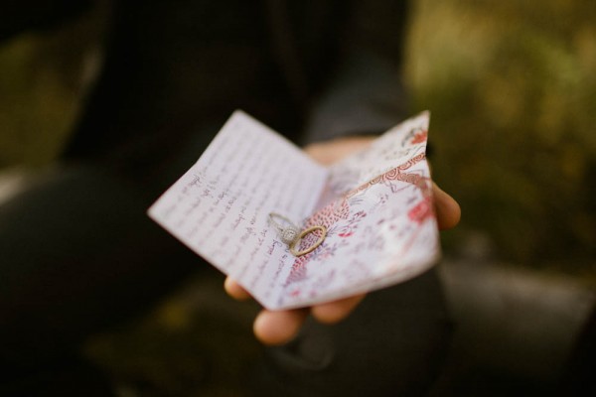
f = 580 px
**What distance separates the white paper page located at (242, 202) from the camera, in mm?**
289mm.

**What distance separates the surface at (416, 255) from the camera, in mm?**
238mm.

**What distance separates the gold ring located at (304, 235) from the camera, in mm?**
300mm.

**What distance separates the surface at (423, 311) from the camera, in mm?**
377mm.

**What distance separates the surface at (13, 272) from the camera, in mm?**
392mm.

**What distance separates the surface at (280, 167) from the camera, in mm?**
330mm.

